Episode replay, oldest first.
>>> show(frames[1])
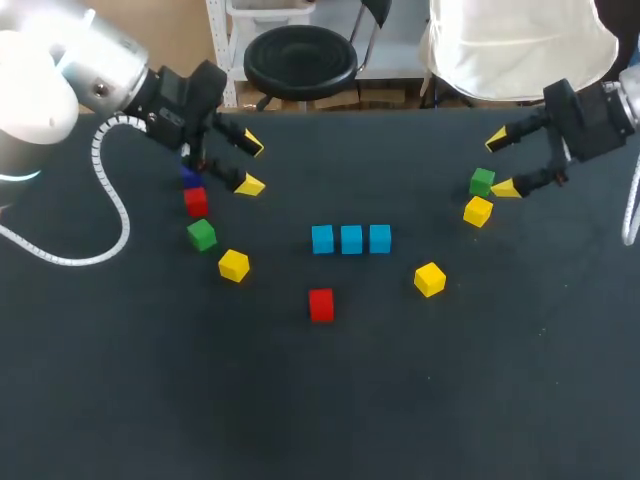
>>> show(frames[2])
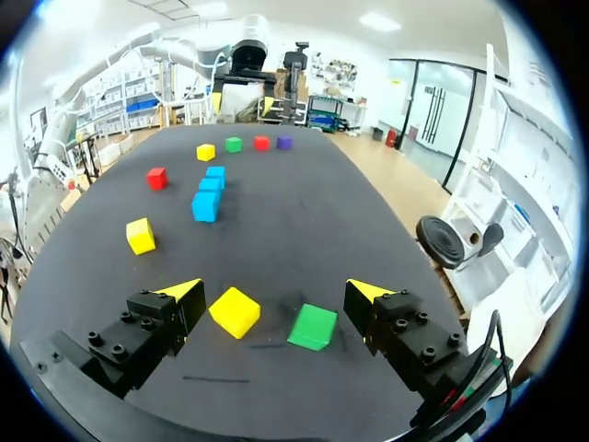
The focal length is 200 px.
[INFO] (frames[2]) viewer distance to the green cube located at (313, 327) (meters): 0.133
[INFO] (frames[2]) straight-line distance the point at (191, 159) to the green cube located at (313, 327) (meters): 0.430
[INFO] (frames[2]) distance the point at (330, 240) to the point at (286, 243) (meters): 0.061
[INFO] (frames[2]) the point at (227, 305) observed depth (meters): 0.141
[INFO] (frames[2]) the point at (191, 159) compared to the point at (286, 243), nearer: point at (286, 243)
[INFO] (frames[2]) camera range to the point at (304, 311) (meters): 0.144
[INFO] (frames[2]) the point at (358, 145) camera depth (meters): 3.366
